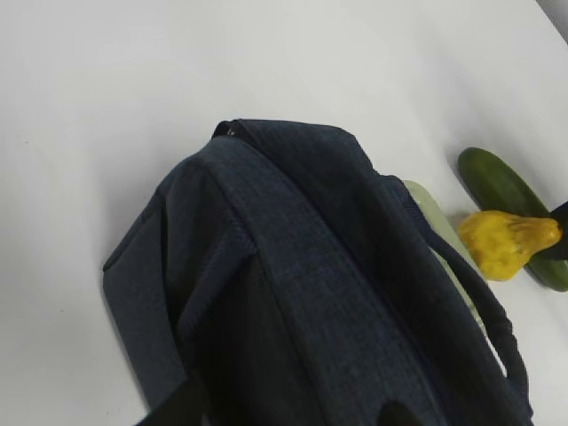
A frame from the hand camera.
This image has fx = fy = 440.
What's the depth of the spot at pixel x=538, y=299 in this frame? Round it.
0.45 m
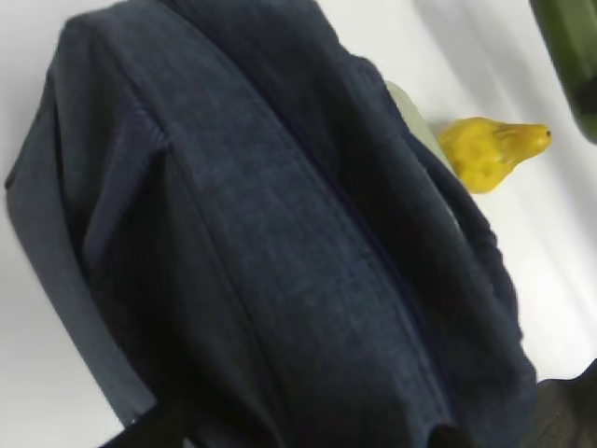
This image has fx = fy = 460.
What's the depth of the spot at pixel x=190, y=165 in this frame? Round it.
0.11 m
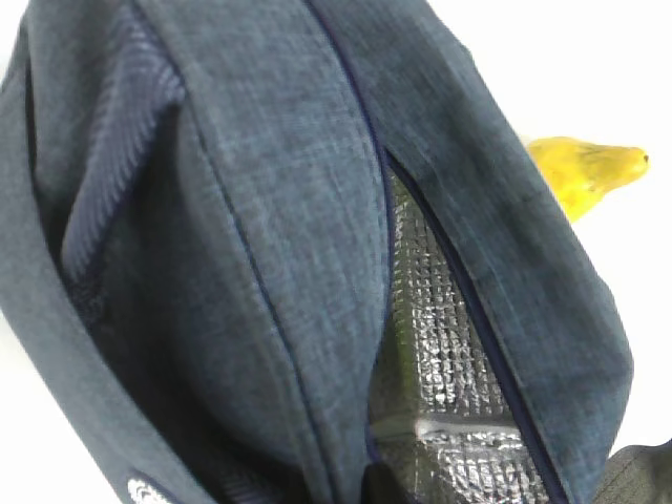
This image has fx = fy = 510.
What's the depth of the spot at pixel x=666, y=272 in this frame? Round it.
0.46 m
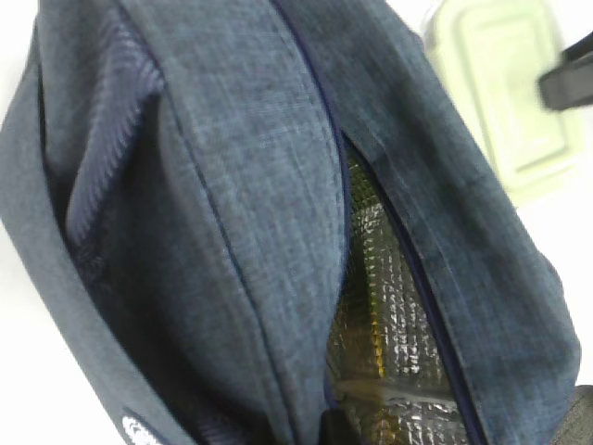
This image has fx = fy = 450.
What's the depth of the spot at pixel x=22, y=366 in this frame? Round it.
0.25 m
